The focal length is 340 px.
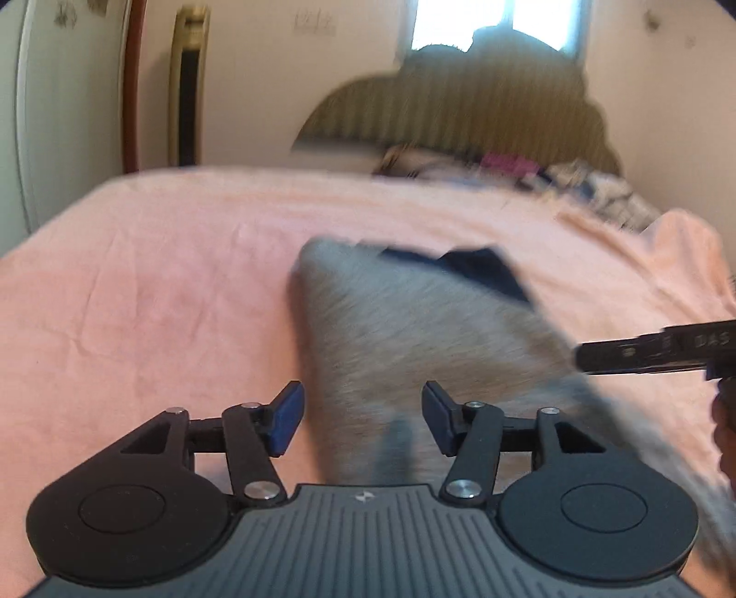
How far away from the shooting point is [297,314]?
0.275m

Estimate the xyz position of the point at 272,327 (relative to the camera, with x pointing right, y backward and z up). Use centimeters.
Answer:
(-7.1, -25.7, -1.5)

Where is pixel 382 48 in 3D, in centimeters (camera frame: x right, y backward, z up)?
(7.0, -109.6, 104.1)

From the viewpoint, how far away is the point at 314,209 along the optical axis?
1.544 ft

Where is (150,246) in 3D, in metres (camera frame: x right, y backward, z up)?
(-0.241, -0.329, 0.069)

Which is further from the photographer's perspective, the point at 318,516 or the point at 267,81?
the point at 267,81

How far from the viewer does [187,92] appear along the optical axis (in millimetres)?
845

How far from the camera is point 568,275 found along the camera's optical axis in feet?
1.413

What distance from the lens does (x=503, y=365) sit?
214 millimetres

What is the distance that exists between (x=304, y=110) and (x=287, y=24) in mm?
376

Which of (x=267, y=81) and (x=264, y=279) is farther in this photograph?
(x=267, y=81)

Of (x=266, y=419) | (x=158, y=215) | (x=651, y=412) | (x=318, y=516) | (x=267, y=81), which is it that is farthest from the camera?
(x=267, y=81)

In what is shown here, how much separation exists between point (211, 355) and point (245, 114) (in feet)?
4.021

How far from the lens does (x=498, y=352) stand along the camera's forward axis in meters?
0.221

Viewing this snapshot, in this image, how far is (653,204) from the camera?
5.643 feet

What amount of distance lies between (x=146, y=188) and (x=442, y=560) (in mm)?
652

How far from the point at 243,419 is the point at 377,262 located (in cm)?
20.8

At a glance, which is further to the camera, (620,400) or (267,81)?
(267,81)

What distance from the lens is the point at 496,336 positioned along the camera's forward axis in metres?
0.232

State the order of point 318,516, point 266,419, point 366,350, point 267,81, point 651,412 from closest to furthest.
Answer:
point 318,516 → point 266,419 → point 366,350 → point 651,412 → point 267,81

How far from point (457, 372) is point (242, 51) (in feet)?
4.416

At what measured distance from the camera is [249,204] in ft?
1.515

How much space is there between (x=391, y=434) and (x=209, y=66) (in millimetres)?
1371
